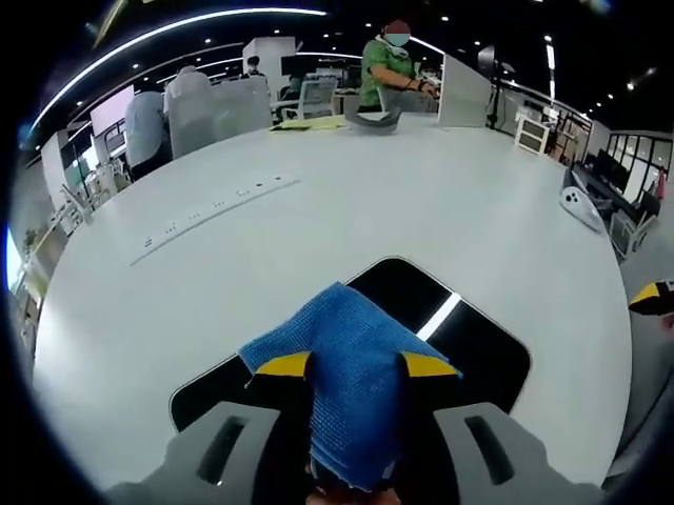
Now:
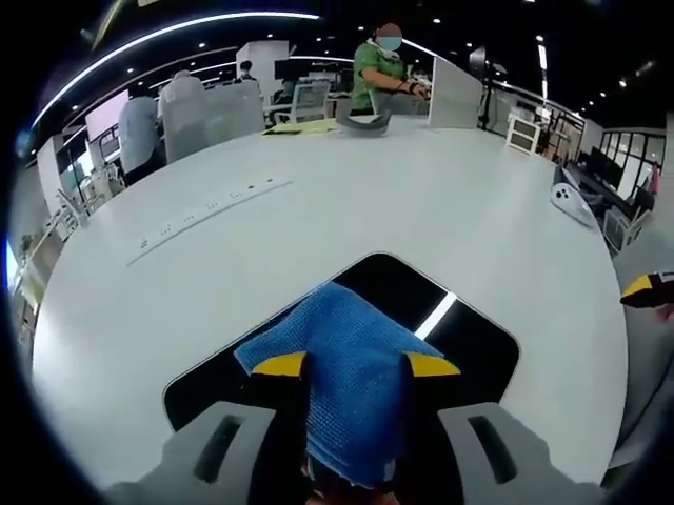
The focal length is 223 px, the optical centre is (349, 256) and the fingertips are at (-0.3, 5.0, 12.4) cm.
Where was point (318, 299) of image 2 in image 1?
[325, 299]
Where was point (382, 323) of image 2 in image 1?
[389, 326]
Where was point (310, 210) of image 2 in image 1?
[319, 211]
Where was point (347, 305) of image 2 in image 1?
[353, 306]
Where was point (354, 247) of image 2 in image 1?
[368, 252]
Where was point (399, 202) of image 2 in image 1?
[410, 203]
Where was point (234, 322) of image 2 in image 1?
[247, 329]
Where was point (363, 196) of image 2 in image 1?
[374, 196]
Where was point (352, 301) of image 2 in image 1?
[358, 302]
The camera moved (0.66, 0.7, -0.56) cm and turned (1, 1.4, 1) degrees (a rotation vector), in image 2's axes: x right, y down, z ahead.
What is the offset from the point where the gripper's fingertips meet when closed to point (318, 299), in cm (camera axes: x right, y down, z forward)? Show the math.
In image 1: (325, 299)
Lens distortion: small
Corrected for the turn = (325, 299) rotated by (-1, -1.4, -1) degrees = (320, 304)
Disparity in y = 304 - 299 = 5 px, too small to triangulate
Estimated depth ≈ 13.8 cm
Right of the camera = (x - centre x) · depth / focal length = (318 - 349) · 13.8 / 223 = -1.9 cm
Down from the camera = (y - centre y) · depth / focal length = (299 - 256) · 13.8 / 223 = 2.7 cm
Offset = (right, down, depth) - fingertips = (-1.9, 2.7, 13.8) - (-0.3, 5.0, 12.4) = (-1.6, -2.3, 1.4) cm
Is that point where the fingertips would close? no
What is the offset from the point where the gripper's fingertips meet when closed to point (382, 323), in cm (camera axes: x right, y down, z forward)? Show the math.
In image 1: (389, 326)
Lens distortion: too large to triangulate
Estimated depth ≈ 13.2 cm
Right of the camera = (x - centre x) · depth / focal length = (382 - 349) · 13.2 / 223 = 2.0 cm
Down from the camera = (y - centre y) · depth / focal length = (323 - 256) · 13.2 / 223 = 4.0 cm
Offset = (right, down, depth) - fingertips = (2.0, 4.0, 13.2) - (-0.3, 5.0, 12.4) = (2.3, -1.0, 0.8) cm
Is that point where the fingertips would close? maybe
